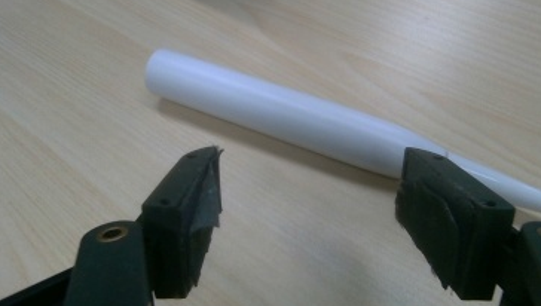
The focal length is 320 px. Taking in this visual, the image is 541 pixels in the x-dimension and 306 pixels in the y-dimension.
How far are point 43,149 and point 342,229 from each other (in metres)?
0.154

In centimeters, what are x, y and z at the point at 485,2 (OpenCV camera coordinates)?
(15.2, -10.7, 22.0)

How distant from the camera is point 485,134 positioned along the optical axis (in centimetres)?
16.3

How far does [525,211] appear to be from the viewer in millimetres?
142

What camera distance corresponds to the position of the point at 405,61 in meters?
0.192

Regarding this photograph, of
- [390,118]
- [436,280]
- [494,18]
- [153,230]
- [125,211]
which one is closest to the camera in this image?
[153,230]

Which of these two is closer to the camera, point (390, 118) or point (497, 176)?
point (497, 176)

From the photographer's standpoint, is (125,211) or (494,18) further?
(494,18)

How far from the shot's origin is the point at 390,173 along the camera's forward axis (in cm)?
14.6

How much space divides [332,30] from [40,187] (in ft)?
0.611

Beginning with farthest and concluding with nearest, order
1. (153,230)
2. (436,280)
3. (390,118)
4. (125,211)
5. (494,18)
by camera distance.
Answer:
(494,18)
(390,118)
(125,211)
(436,280)
(153,230)

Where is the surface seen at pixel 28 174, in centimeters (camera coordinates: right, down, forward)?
(-11.8, 1.0, 16.1)

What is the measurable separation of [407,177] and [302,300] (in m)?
0.067

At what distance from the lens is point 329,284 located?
0.129m

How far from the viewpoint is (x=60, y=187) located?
0.156 meters

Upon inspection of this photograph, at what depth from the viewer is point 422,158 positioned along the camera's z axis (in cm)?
8.6

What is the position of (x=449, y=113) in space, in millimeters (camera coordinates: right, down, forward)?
(97, -21, 171)

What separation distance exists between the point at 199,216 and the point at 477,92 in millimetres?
174

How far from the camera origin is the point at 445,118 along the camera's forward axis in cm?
16.9

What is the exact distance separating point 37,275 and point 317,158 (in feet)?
0.425

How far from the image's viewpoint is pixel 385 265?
13.2 centimetres

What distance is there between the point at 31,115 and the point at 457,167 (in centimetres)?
20.6

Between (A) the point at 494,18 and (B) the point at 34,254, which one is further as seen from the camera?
(A) the point at 494,18
